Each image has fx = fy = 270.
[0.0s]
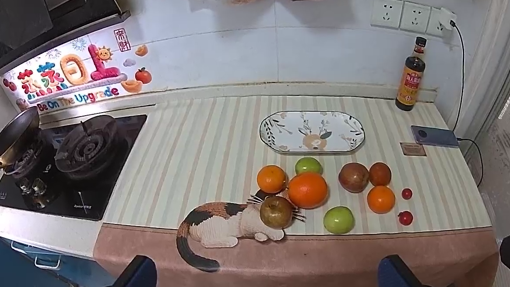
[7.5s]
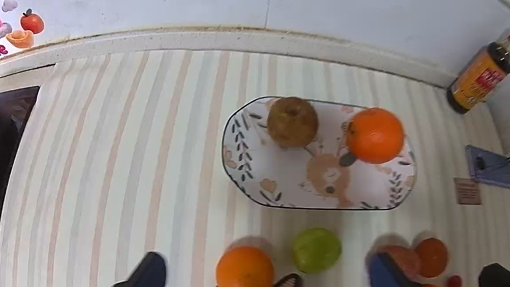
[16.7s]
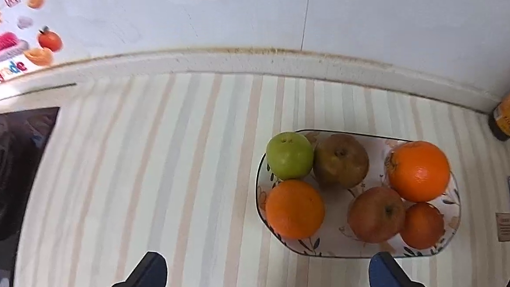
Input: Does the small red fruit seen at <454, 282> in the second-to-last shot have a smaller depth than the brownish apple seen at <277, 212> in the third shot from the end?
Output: Yes.
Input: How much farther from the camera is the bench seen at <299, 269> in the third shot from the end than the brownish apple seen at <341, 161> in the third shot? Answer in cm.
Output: 21.5 cm.
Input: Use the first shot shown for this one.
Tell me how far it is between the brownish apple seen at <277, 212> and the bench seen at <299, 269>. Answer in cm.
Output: ~11.9 cm.
